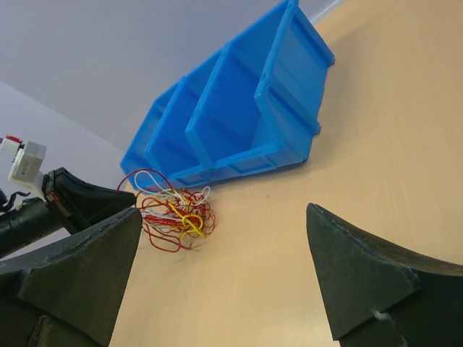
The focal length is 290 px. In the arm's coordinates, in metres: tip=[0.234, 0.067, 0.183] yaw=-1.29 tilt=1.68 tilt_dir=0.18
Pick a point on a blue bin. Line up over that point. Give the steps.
Blue bin: pixel (239, 117)
Spot straight below the gripper: (375, 308)
Offset right in the image ≈ -0.078 m
Offset up in the image ≈ 0.310 m
Image right, in the arm's axes = (cos(yaw), sin(yaw)) = (cos(-1.29), sin(-1.29)) = (0.277, -0.961)
Image up, in the arm's axes = (-sin(yaw), cos(yaw)) = (0.961, 0.277)
Move = offset right × image right + offset up × image up = -0.078 × (0.277, -0.961) + 0.310 × (0.961, 0.277) = (0.276, 0.161) m
Target = tip + move = (0.234, 0.067) + (0.276, 0.161) = (0.510, 0.228) m
Distance to move = √(0.276² + 0.161²) = 0.320 m
Lined up before the move (within 0.02 m)? 0.320 ≥ 0.02, so no
